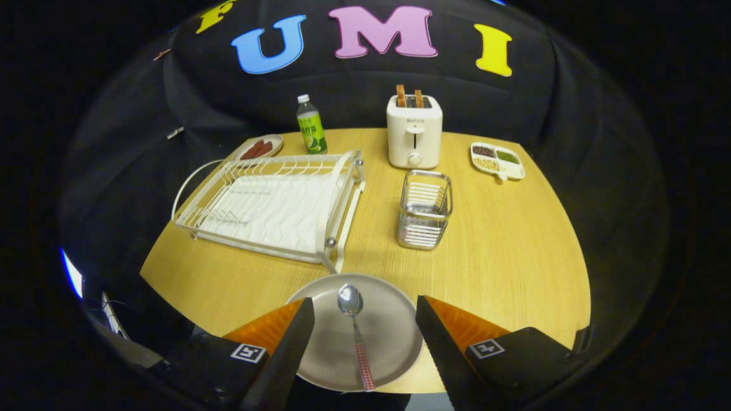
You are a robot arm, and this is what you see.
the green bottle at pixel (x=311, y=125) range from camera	48 cm.
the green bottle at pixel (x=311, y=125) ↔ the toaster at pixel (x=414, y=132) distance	26 cm.
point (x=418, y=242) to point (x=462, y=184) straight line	21 cm.
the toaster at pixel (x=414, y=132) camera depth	38 cm.
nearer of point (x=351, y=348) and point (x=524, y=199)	Point (x=351, y=348).
